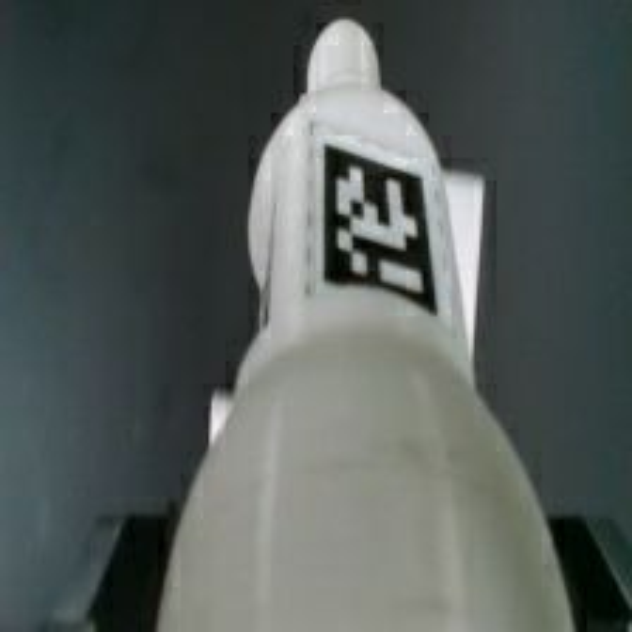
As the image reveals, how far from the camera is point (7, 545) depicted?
206 millimetres

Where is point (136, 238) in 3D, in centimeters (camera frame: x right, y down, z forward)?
(-8.4, -1.9, 20.4)

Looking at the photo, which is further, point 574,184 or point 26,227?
point 574,184

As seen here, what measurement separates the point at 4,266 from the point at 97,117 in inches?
2.20

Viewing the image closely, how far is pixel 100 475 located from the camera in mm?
209

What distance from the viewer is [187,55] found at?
0.660 ft

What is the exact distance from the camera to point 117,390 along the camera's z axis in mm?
207

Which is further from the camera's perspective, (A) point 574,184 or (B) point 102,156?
(A) point 574,184

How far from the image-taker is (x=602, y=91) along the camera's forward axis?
22.2 centimetres

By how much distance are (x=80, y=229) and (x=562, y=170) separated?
9.04 inches

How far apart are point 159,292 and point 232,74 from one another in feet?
0.215

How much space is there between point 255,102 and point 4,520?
15.9 cm

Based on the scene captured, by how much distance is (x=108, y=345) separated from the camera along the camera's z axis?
205 millimetres

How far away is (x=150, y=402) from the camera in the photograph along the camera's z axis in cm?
20.9

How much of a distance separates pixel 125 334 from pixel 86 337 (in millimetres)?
17

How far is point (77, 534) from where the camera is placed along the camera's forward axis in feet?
0.686

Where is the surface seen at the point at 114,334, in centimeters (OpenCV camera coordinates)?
(-9.5, 0.6, 20.5)

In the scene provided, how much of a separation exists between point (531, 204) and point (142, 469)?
0.202 meters

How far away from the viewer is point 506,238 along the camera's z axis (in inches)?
8.72

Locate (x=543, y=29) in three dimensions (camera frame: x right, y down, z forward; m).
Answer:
(0.108, -0.077, 0.217)
